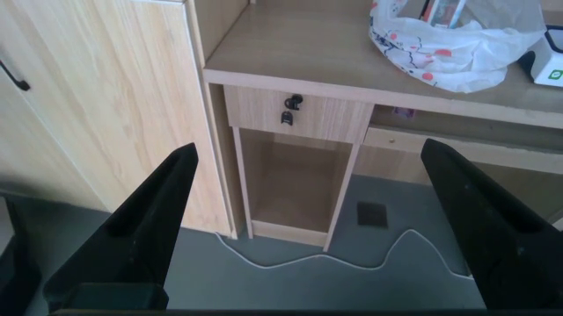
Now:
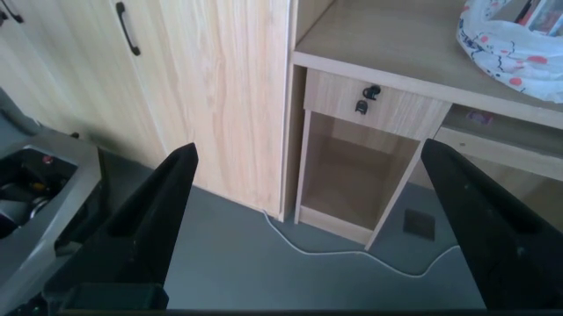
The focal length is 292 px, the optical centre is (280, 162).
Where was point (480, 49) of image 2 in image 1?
[392, 46]
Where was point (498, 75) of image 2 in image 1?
[411, 72]
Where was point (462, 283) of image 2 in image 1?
[418, 266]
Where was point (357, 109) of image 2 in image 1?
[283, 120]
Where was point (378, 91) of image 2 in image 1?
[300, 100]
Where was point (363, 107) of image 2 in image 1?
[289, 118]
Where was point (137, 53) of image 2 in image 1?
[26, 87]
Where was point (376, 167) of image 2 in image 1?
[322, 166]
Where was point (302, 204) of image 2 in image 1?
[252, 218]
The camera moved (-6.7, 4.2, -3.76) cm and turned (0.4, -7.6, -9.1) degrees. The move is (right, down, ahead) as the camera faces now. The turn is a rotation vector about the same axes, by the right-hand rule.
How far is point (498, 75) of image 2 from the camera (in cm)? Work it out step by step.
Match in image 1: (411, 72)
Lens distortion: small
With the camera's turn undone = (411, 72) rotated by (-0.4, 7.6, 9.1) degrees = (474, 94)
Disparity in x = 474 − 498 = -24 px
Pixels from centre = 474 − 280 = 194 px
Depth = (focal length × move right − pixels from centre × move ahead) ÷ disparity = (292 × (-6.7) − 194 × (-3.76)) ÷ (-24) = (-1956.4 − (-729.44)) ÷ (-24) = -1226.96 ÷ (-24) = 51.1 cm
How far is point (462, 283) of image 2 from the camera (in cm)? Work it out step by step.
Match in image 1: (418, 266)
Lens distortion: small
With the camera's turn undone = (418, 266) rotated by (-0.4, 7.6, 9.1) degrees = (449, 301)
Disparity in y = 301 − 283 = 18 px
Pixels from centre = 301 − 162 = 139 px
Depth = (focal length × move down − pixels from centre × move ahead) ÷ disparity = (292 × 4.2 − 139 × (-3.76)) ÷ 18 = (1226.4 − (-522.64)) ÷ 18 = 1749.04 ÷ 18 = 97.2 cm
